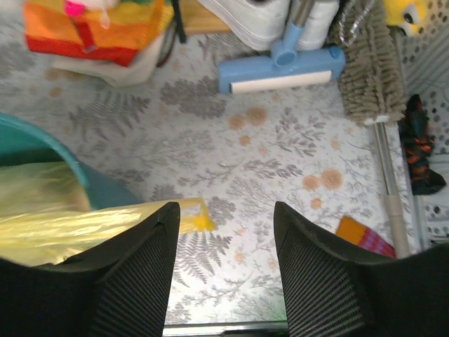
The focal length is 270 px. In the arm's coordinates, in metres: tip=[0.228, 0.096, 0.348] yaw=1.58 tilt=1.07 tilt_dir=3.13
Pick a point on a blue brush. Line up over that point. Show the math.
Blue brush: at (289, 68)
Where the gripper would land: (222, 220)
Error right in the image ≈ 0.117 m
Error up in the image ≈ 0.255 m
Image right, in the arm's axes = (cos(yaw), sin(yaw)) = (cos(1.58), sin(1.58)) = (-0.009, 1.000)
Image up, in the arm's axes = (-sin(yaw), cos(yaw)) = (-1.000, -0.009)
Move = error right × image right + error up × image up = 0.117 × (-0.009, 1.000) + 0.255 × (-1.000, -0.009) = (-0.256, 0.115) m
Target = tip + move = (0.228, 0.096) + (-0.256, 0.115) = (-0.028, 0.211) m
Length of the move = √((-0.256)² + 0.115²) = 0.281 m
Lined up already (within 0.02 m)? 0.281 ≥ 0.02, so no
